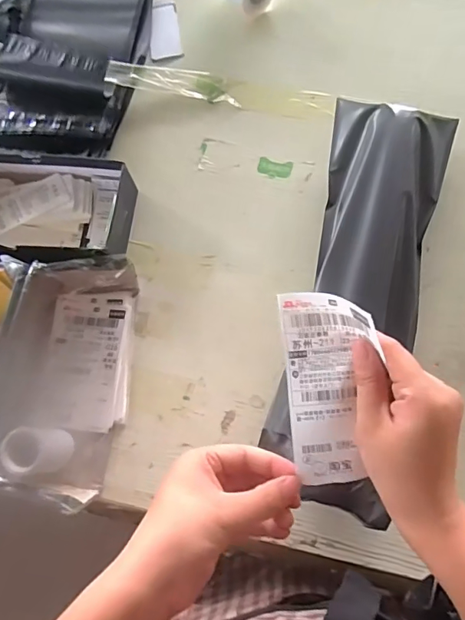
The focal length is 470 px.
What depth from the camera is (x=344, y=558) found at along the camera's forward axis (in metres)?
0.424

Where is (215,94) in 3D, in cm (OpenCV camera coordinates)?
(-2.2, -27.0, 57.3)

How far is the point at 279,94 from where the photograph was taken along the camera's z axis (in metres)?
0.576

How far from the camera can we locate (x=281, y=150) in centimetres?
55.0

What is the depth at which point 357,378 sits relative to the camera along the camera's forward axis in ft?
1.028

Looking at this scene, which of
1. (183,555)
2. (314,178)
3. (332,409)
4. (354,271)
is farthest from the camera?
(314,178)

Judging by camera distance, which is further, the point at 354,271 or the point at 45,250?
the point at 45,250

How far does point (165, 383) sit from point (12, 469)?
156 millimetres

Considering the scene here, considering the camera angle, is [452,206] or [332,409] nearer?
[332,409]

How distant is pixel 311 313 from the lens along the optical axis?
12.79 inches

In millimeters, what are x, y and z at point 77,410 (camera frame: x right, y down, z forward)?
(-157, 102, 486)

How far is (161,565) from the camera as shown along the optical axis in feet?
0.946

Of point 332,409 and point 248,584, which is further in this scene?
point 248,584

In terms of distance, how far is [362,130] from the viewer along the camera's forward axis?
0.493 meters

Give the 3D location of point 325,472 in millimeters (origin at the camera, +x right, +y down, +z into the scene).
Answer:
(63, 109, 320)

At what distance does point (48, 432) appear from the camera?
0.457 m

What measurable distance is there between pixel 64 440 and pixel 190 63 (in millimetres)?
485

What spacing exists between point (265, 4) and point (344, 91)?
15.7 centimetres

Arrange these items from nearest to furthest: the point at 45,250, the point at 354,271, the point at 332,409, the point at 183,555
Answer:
the point at 183,555 → the point at 332,409 → the point at 354,271 → the point at 45,250

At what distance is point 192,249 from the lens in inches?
20.96

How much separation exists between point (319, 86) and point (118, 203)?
304 mm

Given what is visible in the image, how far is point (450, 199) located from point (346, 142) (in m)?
0.139
